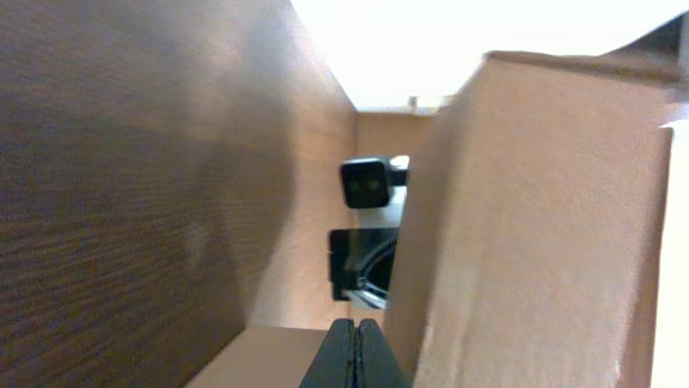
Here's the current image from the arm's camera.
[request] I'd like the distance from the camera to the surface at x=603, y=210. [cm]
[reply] 10.4 centimetres
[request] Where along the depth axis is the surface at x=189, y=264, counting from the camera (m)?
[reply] 0.204 metres
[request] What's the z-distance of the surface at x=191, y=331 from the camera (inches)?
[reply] 8.2 inches
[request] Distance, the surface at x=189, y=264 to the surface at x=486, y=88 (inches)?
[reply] 6.7 inches
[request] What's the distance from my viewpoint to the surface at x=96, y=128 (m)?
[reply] 0.140 metres
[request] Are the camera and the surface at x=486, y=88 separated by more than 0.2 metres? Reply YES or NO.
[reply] NO
